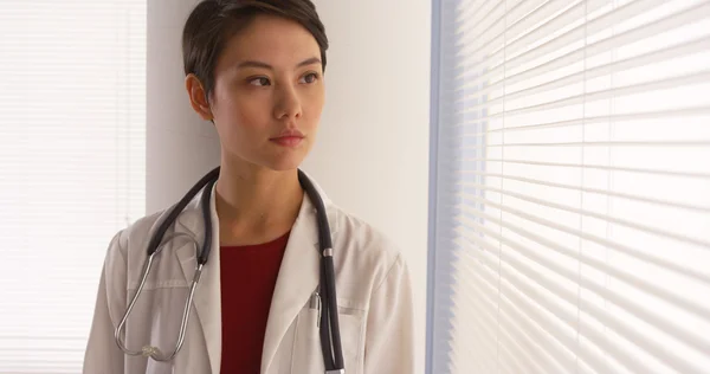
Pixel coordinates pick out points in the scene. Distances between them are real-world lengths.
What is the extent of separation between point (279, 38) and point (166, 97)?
605 millimetres

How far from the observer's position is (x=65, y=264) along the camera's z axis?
249 cm

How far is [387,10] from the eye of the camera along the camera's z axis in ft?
5.18

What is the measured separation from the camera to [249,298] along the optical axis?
122 centimetres

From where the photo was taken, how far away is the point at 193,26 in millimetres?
1256

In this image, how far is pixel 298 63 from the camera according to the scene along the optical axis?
3.85 ft

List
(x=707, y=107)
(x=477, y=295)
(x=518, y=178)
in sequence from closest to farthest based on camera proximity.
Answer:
1. (x=707, y=107)
2. (x=518, y=178)
3. (x=477, y=295)

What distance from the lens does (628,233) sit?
0.83m

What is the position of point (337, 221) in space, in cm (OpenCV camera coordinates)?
(-3, 7, 130)

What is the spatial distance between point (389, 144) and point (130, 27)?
4.37 ft

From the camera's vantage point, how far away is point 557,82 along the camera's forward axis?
941 mm

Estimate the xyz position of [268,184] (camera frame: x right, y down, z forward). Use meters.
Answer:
(-0.16, -0.01, 1.27)

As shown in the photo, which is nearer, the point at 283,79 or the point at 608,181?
the point at 608,181

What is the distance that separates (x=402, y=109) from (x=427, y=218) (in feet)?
0.88

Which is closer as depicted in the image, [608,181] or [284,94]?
[608,181]

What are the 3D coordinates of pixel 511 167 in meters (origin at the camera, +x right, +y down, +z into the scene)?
(0.28, -0.03, 1.22)

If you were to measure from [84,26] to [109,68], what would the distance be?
173 mm

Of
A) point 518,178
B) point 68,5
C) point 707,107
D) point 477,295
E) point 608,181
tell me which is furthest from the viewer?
point 68,5

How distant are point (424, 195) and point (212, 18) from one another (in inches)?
27.0

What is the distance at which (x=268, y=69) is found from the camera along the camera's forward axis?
116cm

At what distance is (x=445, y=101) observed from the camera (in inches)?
62.9

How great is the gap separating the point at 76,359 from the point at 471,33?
1906mm

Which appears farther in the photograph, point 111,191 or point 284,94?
point 111,191
